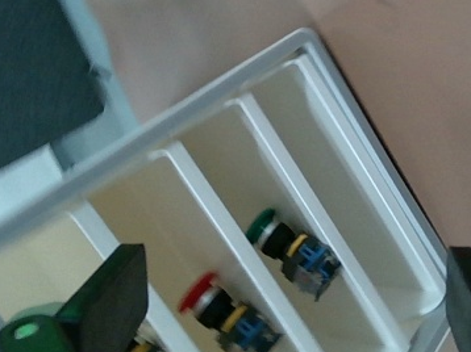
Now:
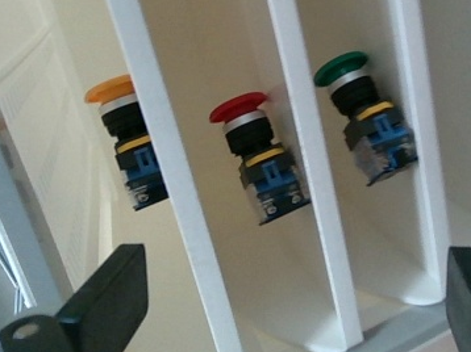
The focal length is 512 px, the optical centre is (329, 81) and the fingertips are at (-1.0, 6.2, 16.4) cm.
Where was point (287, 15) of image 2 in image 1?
[217, 207]
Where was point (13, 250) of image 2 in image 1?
out of view
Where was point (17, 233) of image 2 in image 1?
out of view
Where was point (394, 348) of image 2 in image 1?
out of view
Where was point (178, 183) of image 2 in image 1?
out of view
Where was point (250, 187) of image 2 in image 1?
[233, 347]
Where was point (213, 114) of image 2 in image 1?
[179, 307]
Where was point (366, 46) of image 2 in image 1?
[270, 203]
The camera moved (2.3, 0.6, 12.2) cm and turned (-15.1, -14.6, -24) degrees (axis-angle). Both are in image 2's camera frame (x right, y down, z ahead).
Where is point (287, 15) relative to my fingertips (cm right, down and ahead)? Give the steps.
Match in image 1: (217, 207)
Lens distortion: small
Corrected for the turn = (217, 207) rotated by (15.1, 14.6, 24) degrees = (335, 44)
Shift in x = 335 - 287 = 48 px
Pixels from centre = 335 - 329 = 6 px
Depth = (focal length * move right - pixels from centre * move ahead) / shift = (512 * 2.3 - 6 * 12.2) / 48 = (1177.6 - 73.2) / 48 = 1104.4 / 48 = 23.0 cm
Right of the camera = (x - centre x) * depth / focal length = (287 - 329) * 23.0 / 512 = -1.9 cm
Down from the camera = (y - centre y) * depth / focal length = (15 - 81) * 23.0 / 512 = -3.0 cm
From the fingertips = (right, down, depth) - fingertips = (-1.9, -3.0, 23.0) - (-1.0, 6.2, 16.4) = (-0.9, -9.2, 6.6) cm
Between the fingers? no
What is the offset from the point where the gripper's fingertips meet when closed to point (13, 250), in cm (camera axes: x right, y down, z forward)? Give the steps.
Match in image 1: out of view, so can't triangulate
Depth by eye ~ 20.2 cm
Right of the camera = (x - centre x) * depth / focal length = (13 - 329) * 20.2 / 512 = -12.5 cm
Down from the camera = (y - centre y) * depth / focal length = (250 - 81) * 20.2 / 512 = 6.7 cm
From the fingertips = (right, down, depth) - fingertips = (-12.5, 6.7, 20.2) - (-1.0, 6.2, 16.4) = (-11.5, 0.5, 3.8) cm
Between the fingers? no
